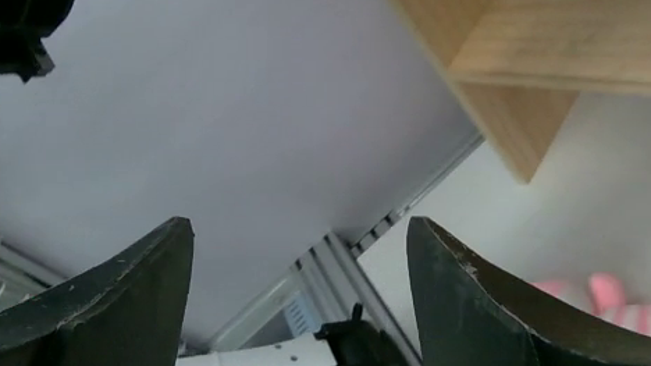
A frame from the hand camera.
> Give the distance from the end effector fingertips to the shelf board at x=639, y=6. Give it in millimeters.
428 millimetres
